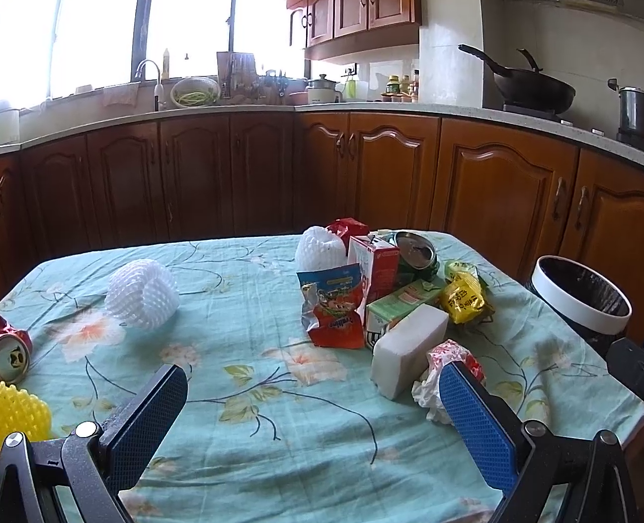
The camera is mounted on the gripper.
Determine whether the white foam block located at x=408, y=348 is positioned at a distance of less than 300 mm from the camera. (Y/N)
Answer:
Y
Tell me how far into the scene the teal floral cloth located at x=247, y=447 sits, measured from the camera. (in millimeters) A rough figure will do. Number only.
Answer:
171
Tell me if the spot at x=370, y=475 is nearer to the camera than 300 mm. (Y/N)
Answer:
Y
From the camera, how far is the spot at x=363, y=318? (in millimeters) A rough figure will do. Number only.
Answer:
301
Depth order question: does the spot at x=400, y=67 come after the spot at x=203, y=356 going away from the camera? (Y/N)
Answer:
Y
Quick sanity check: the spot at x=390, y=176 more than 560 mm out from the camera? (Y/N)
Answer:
Y
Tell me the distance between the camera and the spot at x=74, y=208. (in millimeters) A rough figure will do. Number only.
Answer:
1030
